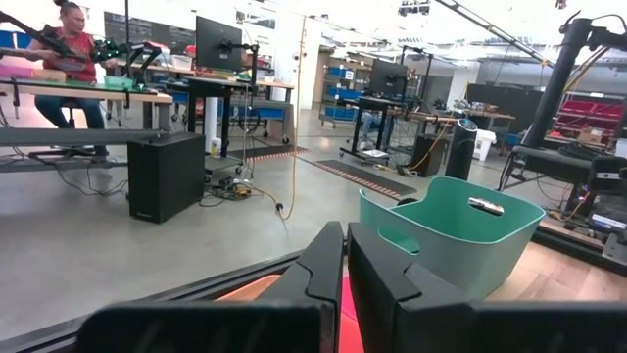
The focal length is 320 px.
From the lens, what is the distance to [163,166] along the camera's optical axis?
214.0cm

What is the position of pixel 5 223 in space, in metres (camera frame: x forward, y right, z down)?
(2.009, -1.986, 0.278)

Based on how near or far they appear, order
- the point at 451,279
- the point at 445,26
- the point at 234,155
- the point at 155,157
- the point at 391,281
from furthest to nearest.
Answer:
the point at 445,26 > the point at 234,155 > the point at 155,157 > the point at 451,279 > the point at 391,281

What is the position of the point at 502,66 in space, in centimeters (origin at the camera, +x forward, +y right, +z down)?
(509.4, 301.0, -183.5)

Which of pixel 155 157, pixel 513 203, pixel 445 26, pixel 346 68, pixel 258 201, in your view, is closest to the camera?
pixel 513 203

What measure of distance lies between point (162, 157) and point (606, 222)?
7.280 ft

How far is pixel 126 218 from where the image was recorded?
226.8 cm

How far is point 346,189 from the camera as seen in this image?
11.665 ft

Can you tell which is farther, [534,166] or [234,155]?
[234,155]

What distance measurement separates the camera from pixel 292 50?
17.953 feet

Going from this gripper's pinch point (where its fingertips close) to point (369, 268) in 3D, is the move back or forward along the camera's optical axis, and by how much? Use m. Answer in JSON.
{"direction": "back", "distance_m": 0.034}

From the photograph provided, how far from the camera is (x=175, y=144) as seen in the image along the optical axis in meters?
2.236

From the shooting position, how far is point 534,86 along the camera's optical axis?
5.051m

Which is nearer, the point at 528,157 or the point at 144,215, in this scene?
the point at 528,157

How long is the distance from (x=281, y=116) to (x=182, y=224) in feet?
10.130

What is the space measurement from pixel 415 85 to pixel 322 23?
2001 mm

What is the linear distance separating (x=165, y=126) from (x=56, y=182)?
3.573 feet

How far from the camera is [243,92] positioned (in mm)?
3410

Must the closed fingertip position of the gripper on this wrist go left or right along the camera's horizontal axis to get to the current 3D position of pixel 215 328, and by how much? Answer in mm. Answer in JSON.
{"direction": "left", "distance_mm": 21}

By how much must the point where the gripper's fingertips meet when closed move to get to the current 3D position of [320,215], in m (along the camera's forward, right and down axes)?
(2.678, 0.030, 0.293)

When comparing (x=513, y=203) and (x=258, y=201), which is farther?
(x=258, y=201)

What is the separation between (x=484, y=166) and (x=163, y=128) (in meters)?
4.501

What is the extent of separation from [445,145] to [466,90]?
53.74 inches

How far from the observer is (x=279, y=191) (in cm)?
320.9

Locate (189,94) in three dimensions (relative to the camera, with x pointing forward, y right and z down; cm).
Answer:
(303.6, -121.7, -81.5)

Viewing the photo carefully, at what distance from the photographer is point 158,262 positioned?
1823 millimetres

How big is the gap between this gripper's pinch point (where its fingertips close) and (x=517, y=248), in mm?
416
